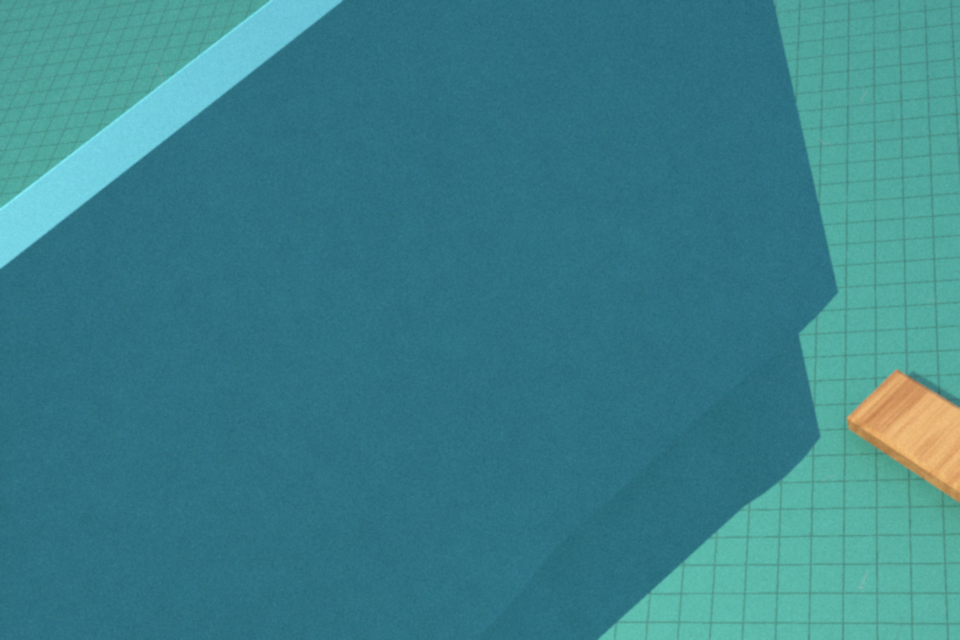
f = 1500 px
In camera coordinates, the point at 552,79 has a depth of 0.266 meters.
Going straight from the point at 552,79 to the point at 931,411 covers 0.365 meters.
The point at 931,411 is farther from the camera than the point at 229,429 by 0.327 meters.
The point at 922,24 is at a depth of 0.732 meters.
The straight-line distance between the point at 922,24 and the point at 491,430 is 0.509 meters.
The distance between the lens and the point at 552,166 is 0.276 meters.
